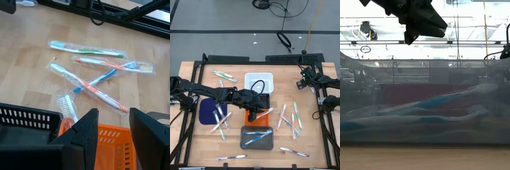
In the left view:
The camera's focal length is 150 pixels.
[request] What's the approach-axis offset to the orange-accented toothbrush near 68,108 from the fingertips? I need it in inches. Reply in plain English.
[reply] 4 inches ahead.
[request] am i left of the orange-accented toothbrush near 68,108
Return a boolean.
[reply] False
